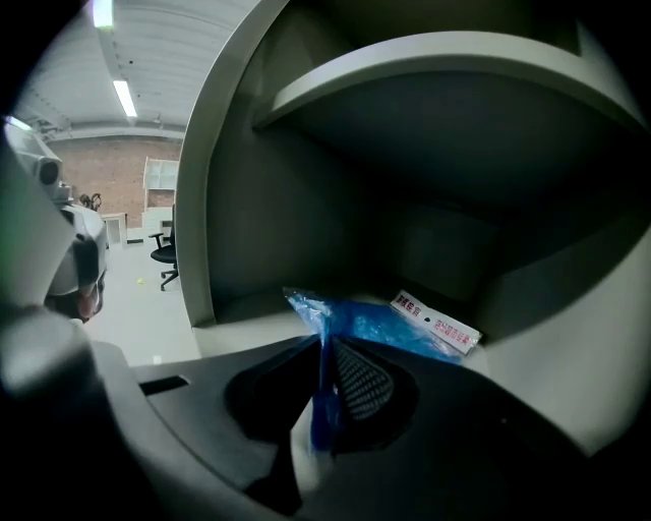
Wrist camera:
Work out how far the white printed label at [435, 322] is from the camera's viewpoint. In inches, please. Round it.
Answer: 6 in
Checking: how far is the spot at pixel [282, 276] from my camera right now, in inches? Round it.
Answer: 8 in
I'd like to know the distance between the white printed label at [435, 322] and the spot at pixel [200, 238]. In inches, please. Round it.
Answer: 10 in
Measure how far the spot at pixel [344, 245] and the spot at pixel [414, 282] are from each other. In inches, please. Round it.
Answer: 8 in
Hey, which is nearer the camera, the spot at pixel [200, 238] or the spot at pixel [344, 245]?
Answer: the spot at pixel [200, 238]
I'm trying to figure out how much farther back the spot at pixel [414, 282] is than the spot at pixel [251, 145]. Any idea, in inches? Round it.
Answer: 9 in
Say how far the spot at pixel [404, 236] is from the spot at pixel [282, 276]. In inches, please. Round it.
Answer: 12 in
